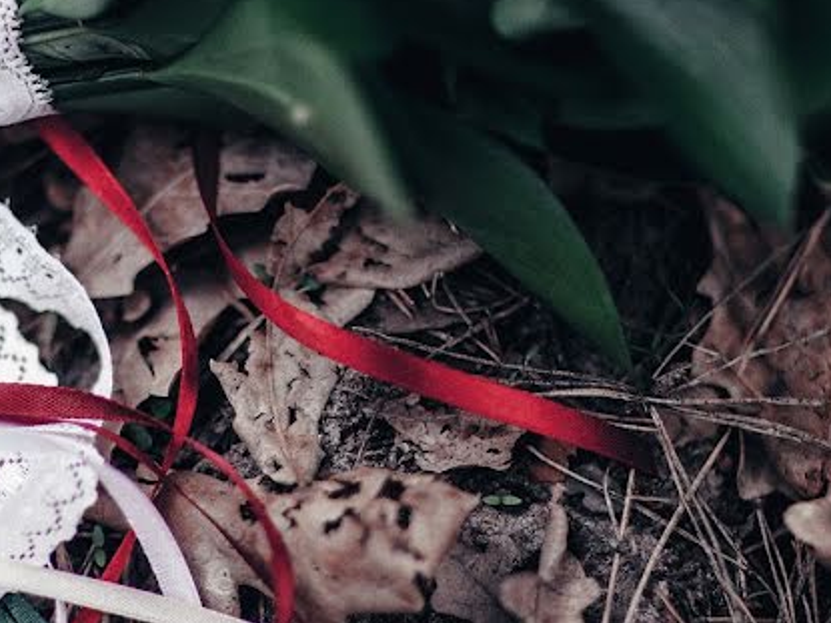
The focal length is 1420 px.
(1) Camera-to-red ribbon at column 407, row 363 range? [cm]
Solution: The depth is 32.6 cm.
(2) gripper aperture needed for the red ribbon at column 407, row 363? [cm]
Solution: That'd be about 0.7 cm.
